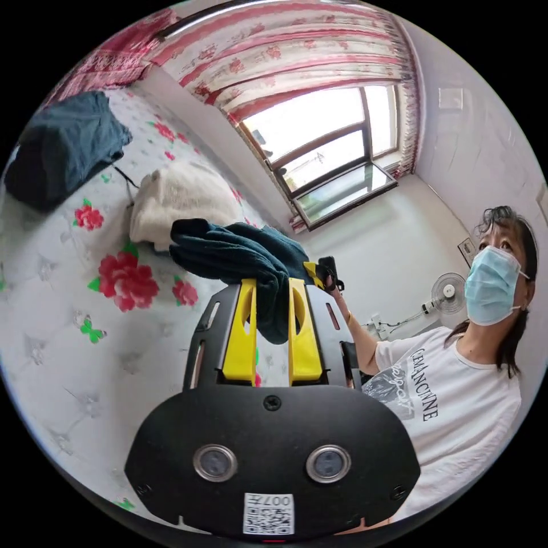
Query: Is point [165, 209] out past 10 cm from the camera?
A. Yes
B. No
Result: A
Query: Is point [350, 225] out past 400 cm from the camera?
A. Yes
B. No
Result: B
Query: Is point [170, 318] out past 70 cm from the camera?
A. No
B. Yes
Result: A
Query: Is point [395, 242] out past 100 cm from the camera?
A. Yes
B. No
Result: A
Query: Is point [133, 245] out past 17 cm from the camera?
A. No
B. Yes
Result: B
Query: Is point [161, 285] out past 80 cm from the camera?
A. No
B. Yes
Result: A
